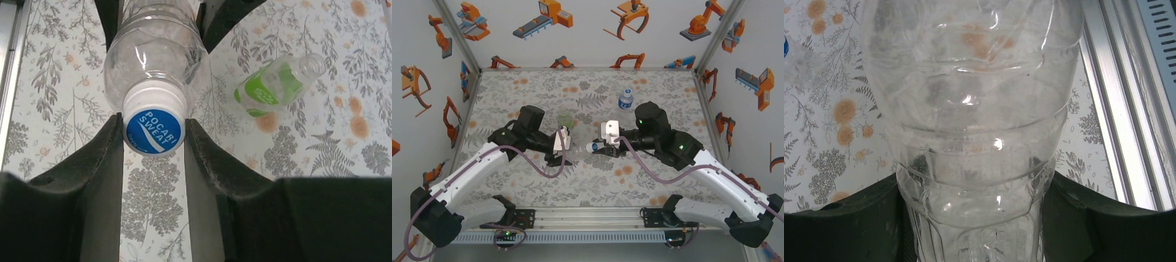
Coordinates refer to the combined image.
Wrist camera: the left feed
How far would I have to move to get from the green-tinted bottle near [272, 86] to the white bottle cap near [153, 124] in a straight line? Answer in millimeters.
304 millimeters
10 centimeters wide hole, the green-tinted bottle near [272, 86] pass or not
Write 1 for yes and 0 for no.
1
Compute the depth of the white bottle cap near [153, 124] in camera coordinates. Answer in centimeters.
13.9 centimeters
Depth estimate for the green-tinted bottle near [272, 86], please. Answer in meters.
0.405 meters
